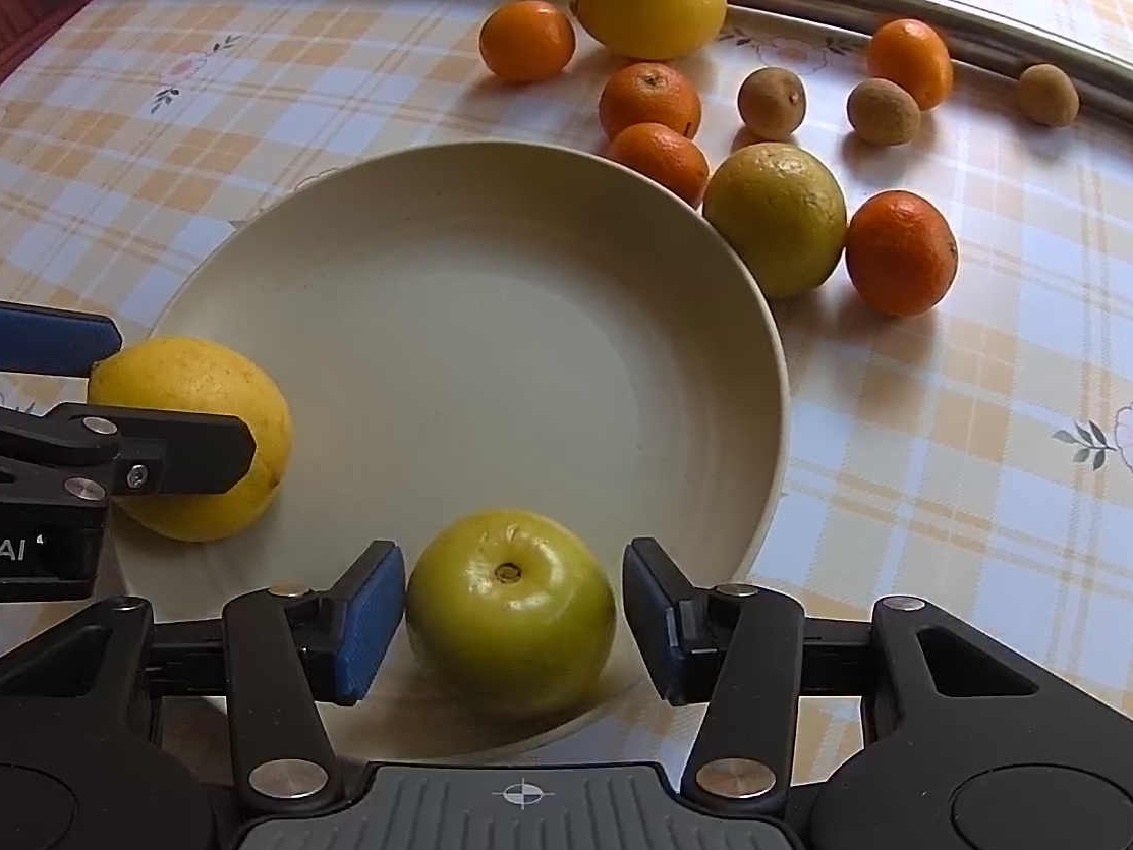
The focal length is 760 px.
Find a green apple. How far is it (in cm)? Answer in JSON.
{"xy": [511, 610], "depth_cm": 11.9}
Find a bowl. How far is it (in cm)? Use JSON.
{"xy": [477, 325], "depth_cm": 24.4}
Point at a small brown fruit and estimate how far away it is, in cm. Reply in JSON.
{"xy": [885, 114], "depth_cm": 24.9}
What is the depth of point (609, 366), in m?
0.23
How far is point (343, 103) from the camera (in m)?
0.33
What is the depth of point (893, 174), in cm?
25.6
